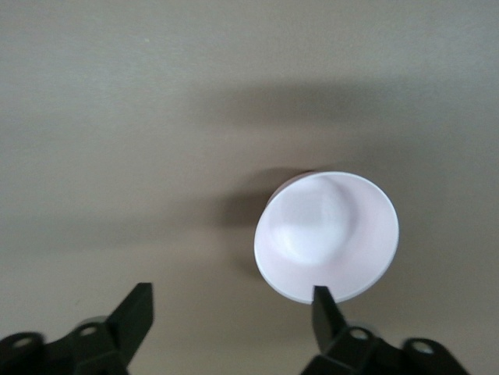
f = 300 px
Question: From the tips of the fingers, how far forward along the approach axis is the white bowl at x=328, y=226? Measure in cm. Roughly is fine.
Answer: About 12 cm, forward only.

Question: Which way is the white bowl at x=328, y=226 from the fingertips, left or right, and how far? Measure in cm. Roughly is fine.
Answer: 8 cm right.

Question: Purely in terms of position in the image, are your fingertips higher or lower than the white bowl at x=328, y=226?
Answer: The fingertips are lower in the image.

